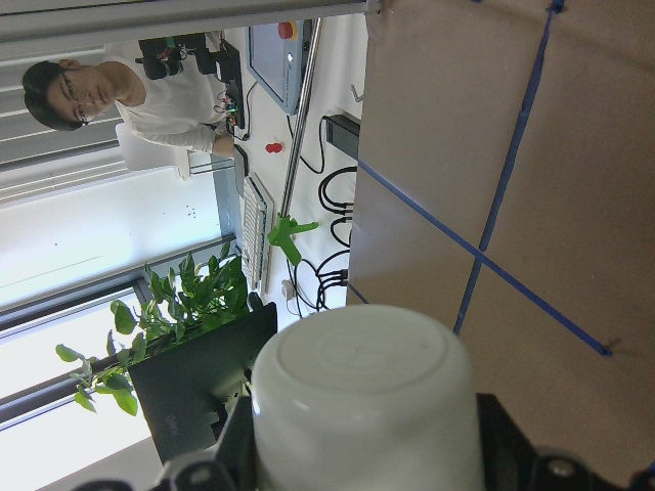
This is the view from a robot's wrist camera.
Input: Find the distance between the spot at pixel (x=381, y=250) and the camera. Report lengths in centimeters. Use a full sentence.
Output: From where the picture was taken, the spot at pixel (x=381, y=250) is about 70.7 centimeters away.
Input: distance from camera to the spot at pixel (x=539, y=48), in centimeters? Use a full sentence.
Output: Relative to the camera, the spot at pixel (x=539, y=48) sits at a depth of 39.4 centimeters.
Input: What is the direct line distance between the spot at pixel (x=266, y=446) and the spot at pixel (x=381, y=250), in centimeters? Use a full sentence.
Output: The Euclidean distance from the spot at pixel (x=266, y=446) to the spot at pixel (x=381, y=250) measures 60.0 centimeters.
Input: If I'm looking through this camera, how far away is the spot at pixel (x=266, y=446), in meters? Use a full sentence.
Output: Along the camera's viewing axis, the spot at pixel (x=266, y=446) is 0.115 meters out.
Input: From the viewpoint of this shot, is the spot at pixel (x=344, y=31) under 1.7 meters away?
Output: Yes.
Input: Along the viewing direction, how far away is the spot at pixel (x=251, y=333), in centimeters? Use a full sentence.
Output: In this image, the depth of the spot at pixel (x=251, y=333) is roughly 103.4 centimeters.
